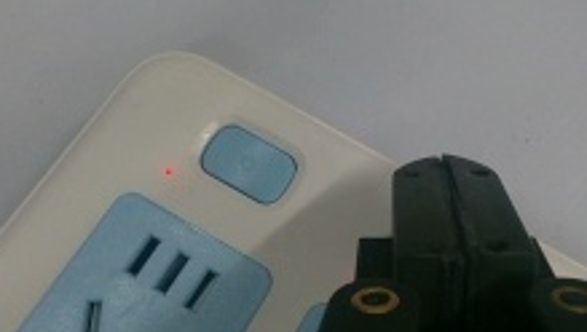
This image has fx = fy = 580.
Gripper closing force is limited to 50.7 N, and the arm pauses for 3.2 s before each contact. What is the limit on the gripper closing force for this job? 50.7 N
Find the distance between the blue button at (250, 161) and the small red light at (170, 170). 1.5 centimetres
How far into the scene is the blue button at (250, 161), counting from the camera? 11.7 centimetres
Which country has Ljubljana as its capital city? Slovenia
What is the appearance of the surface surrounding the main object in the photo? Plain, pale grey surface
How far off is the blue socket at (140, 301) from whoever took this picture? 10.9 centimetres
From the camera, how far is the small red light at (170, 170)? 11.7 centimetres
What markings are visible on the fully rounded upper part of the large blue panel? There is a row of three dark, parallel slots.
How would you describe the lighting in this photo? Rather dim and soft
